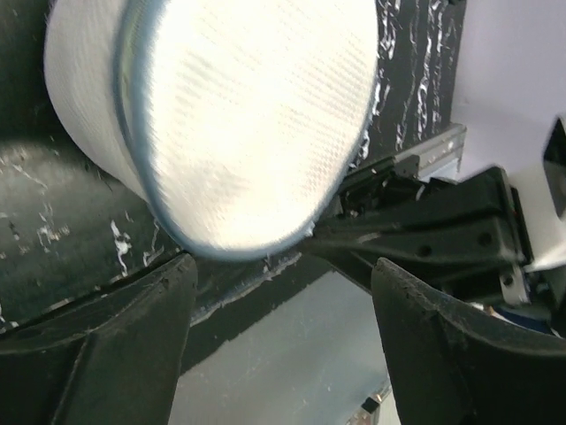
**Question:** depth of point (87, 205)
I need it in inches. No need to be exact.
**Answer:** 10 inches

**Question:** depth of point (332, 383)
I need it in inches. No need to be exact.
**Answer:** 25 inches

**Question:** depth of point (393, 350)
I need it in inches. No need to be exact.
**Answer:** 5 inches

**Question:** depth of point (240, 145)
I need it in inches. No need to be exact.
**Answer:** 7 inches

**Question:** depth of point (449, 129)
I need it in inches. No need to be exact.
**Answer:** 27 inches

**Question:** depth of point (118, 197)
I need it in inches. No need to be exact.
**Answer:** 11 inches

